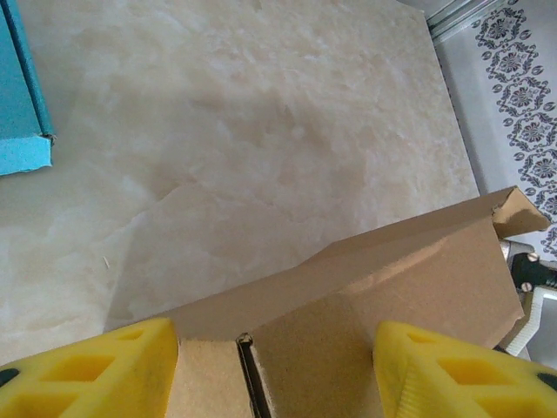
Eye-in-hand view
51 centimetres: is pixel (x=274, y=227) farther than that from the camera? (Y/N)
N

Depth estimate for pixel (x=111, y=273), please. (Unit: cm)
20 centimetres from the camera.

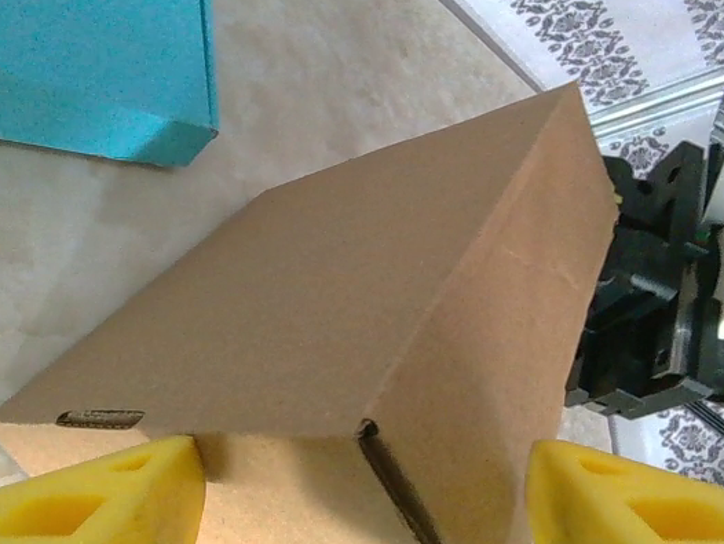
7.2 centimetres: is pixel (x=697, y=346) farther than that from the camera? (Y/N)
Y

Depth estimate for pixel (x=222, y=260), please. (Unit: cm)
19 centimetres from the camera.

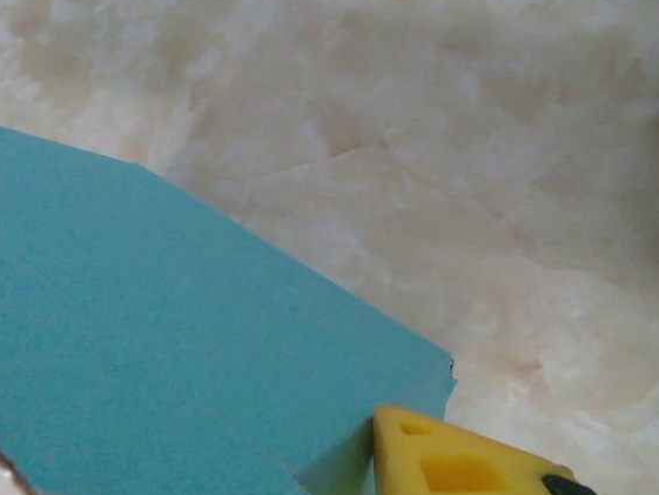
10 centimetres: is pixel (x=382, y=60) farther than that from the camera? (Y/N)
Y

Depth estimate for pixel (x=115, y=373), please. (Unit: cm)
7 centimetres from the camera.

